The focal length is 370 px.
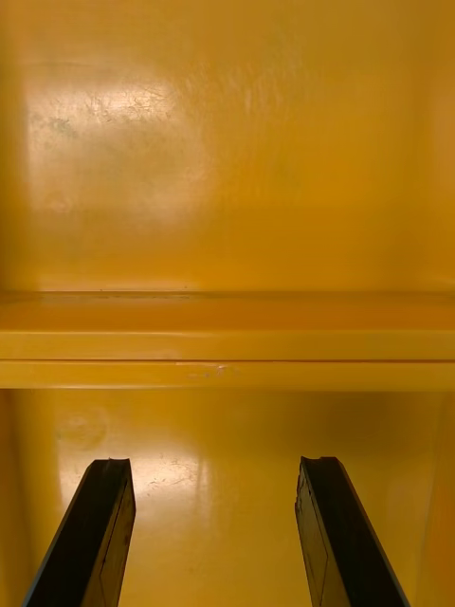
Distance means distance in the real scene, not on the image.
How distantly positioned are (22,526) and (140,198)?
0.841 ft

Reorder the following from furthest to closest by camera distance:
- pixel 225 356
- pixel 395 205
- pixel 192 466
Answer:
1. pixel 192 466
2. pixel 395 205
3. pixel 225 356

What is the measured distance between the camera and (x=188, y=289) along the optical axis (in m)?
0.238

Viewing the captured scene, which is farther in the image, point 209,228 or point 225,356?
point 209,228

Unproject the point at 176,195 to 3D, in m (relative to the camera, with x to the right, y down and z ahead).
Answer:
(-0.025, -0.060, 0.226)

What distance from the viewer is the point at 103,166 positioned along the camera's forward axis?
22.3 cm

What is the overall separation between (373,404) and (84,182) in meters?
0.237

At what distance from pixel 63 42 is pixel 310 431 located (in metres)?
0.286

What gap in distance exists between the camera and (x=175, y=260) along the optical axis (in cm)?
23.5

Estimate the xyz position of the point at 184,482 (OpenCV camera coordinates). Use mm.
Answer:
(-25, 136, 268)

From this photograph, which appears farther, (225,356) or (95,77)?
(95,77)

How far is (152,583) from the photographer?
28.8 cm

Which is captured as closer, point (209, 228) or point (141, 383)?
point (141, 383)

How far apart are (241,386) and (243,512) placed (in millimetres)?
147

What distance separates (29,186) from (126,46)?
0.099 m

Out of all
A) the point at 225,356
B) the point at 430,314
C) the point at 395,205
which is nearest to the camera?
the point at 225,356

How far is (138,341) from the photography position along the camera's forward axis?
0.180 meters

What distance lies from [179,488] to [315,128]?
25.8 cm

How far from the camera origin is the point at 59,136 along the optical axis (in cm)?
21.9

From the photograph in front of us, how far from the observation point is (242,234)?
9.07 inches

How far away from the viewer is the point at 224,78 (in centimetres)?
21.1

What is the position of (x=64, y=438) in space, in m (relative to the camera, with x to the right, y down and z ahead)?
(-0.109, 0.102, 0.261)

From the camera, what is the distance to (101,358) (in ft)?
0.597
